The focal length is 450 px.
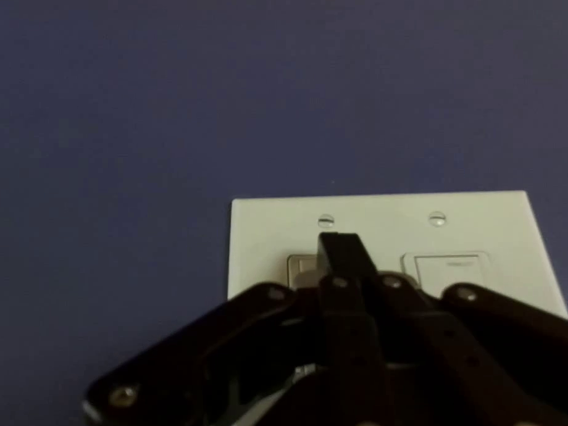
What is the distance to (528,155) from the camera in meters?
0.210

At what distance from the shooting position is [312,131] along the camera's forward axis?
0.709ft

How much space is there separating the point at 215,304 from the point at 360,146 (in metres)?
0.098

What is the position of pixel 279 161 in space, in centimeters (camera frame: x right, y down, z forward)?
(-0.2, -2.4, 20.8)

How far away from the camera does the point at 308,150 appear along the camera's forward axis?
0.211 m

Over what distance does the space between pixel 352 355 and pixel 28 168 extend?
184 millimetres

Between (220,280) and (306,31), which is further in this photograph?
(306,31)

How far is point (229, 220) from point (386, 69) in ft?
0.371

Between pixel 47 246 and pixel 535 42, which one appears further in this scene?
pixel 535 42

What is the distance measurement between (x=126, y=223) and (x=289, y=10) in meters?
0.149

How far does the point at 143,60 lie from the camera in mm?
237

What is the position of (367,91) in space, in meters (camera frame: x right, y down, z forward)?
(0.041, -0.060, 0.227)

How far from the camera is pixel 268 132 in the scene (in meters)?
0.216

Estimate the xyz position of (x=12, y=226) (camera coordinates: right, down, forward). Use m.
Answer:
(-0.121, 0.006, 0.196)

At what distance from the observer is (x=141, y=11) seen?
25.4 cm

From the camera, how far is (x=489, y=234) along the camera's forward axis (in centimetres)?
19.2

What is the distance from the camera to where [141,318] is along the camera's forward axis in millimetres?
180

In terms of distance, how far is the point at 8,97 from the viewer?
225mm

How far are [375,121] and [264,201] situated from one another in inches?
2.66

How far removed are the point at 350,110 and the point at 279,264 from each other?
0.284ft

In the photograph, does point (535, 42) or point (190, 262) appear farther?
point (535, 42)
